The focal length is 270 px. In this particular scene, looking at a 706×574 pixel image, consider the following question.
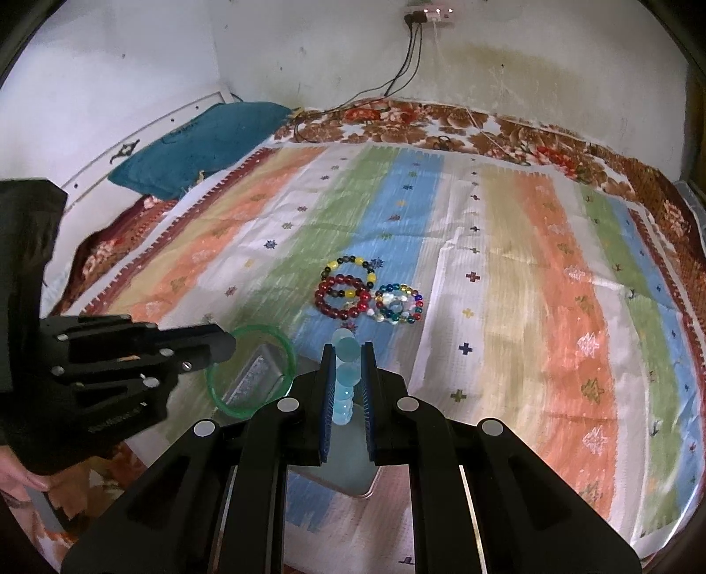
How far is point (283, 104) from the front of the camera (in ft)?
3.173

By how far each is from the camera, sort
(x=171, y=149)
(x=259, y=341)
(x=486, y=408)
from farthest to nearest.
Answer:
(x=171, y=149), (x=259, y=341), (x=486, y=408)

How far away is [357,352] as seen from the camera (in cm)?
12.4

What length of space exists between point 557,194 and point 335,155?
0.594m

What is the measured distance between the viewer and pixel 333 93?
87.2cm

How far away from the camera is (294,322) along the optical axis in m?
0.333

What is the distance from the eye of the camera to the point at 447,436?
2.39 inches

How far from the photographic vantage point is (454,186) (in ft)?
1.693

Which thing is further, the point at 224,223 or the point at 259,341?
the point at 224,223

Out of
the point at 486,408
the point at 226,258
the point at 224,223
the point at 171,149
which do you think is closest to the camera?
the point at 486,408

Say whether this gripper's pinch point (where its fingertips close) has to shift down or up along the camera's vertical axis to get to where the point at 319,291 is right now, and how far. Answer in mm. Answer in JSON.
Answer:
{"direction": "up", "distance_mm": 33}

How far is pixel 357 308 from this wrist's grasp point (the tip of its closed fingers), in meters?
0.210

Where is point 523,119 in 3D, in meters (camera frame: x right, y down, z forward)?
(0.594, -0.589, 0.670)

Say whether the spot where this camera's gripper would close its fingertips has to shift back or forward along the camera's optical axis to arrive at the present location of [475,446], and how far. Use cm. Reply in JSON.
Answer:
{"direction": "back", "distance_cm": 6.9}

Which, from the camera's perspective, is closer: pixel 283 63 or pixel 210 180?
pixel 210 180

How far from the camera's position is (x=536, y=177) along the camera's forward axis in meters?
0.545

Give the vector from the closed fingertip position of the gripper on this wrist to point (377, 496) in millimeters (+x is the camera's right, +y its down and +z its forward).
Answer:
(21, 145, 57)

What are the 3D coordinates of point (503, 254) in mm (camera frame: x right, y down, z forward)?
(232, -53, 371)

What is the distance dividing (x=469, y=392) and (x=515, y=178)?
1.829 ft

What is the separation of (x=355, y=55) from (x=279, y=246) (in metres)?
0.851

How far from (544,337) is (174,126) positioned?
131.4 centimetres

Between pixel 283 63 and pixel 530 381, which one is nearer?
pixel 530 381

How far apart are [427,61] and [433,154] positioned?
1.408 feet

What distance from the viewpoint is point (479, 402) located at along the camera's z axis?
235 mm

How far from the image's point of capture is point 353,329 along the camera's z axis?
1.057ft

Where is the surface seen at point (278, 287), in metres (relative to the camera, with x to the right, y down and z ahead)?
(-0.105, -0.002, 0.375)

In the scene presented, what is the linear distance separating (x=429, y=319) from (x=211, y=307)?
302 mm
